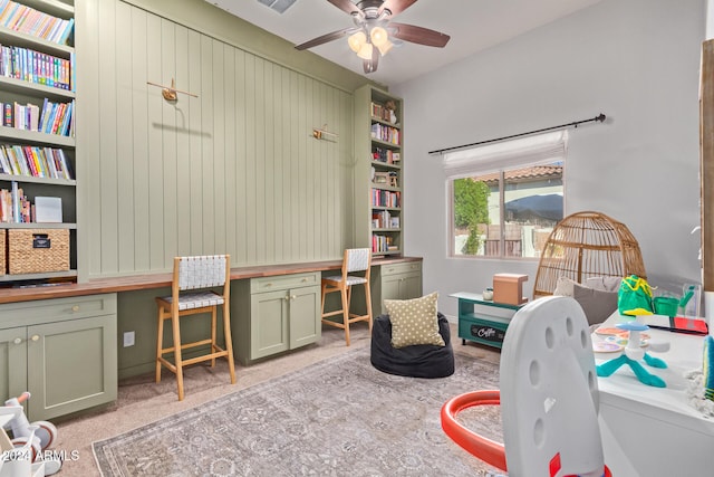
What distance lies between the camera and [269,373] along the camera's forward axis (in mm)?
2859

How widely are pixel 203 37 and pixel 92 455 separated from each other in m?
3.22

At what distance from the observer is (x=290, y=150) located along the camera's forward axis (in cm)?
388

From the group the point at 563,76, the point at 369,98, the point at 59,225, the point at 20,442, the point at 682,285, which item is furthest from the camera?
the point at 369,98

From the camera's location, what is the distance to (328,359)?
3148 mm

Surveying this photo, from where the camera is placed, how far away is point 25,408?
75.2 inches

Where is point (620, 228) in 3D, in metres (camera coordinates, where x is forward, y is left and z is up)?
(2.84, -2.13, 0.08)

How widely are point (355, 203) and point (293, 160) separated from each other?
1.01m

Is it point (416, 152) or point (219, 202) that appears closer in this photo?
point (219, 202)

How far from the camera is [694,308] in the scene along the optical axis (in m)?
2.23

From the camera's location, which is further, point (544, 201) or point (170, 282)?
point (544, 201)

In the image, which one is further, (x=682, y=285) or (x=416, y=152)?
(x=416, y=152)

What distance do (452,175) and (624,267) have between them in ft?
6.88

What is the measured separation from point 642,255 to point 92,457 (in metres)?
4.08

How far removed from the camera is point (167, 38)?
9.72 feet

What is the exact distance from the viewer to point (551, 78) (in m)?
3.53

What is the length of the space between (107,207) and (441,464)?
2.82 m

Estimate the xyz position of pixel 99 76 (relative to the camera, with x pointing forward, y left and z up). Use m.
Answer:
(2.62, 1.92, 1.21)

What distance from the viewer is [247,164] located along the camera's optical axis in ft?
11.5

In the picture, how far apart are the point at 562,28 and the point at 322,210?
3077 mm

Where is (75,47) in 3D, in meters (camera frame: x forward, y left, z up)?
(2.30, 1.84, 1.25)

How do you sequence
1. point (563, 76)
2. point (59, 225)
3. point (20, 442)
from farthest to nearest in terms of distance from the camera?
1. point (563, 76)
2. point (59, 225)
3. point (20, 442)

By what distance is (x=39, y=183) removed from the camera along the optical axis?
231 cm
